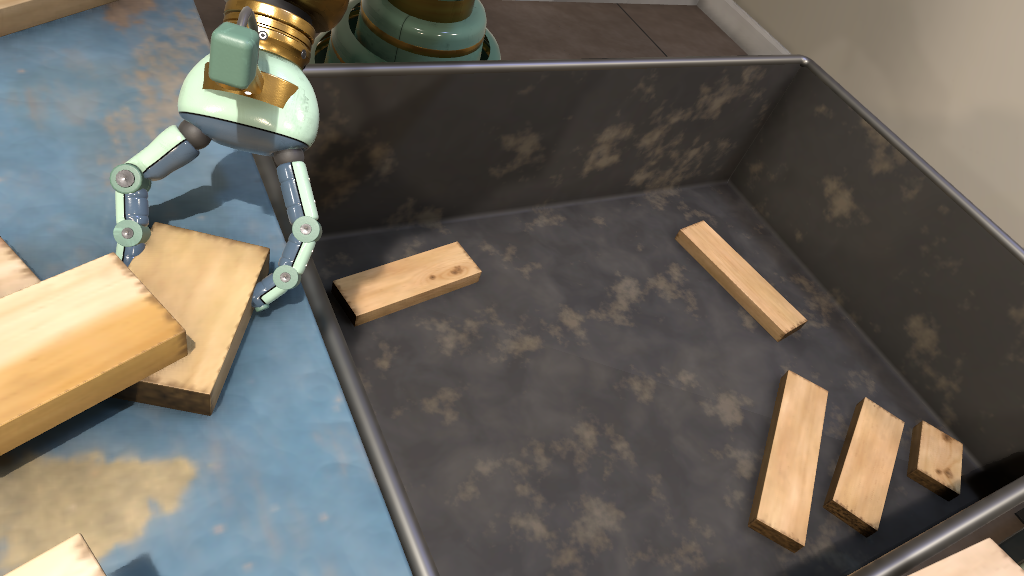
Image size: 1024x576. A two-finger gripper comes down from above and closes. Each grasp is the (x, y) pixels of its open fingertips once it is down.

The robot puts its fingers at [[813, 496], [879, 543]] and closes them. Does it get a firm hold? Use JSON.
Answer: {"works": false, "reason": "off_balance"}

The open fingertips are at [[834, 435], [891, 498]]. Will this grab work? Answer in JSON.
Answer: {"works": true}

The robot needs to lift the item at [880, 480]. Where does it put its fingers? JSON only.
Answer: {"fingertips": [[831, 443], [893, 485]]}

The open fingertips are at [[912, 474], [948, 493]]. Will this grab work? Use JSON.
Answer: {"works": false, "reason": "too_narrow"}

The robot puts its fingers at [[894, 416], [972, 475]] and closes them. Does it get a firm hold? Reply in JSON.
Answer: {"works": false, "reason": "blocked"}

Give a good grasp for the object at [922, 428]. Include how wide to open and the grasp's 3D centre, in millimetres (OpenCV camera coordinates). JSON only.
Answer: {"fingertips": [[899, 443], [963, 482]], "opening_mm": 69, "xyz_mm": [425, 177, 726]}

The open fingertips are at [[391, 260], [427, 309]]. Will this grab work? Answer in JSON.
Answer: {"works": true}

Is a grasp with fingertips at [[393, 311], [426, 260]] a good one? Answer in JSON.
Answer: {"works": false, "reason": "too_narrow"}

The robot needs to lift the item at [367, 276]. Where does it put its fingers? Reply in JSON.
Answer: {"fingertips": [[403, 254], [415, 317]]}

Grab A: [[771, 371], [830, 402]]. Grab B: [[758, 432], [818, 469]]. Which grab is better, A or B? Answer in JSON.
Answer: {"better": "B", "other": "off_balance"}

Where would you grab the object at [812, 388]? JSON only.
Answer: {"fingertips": [[755, 437], [819, 472]]}

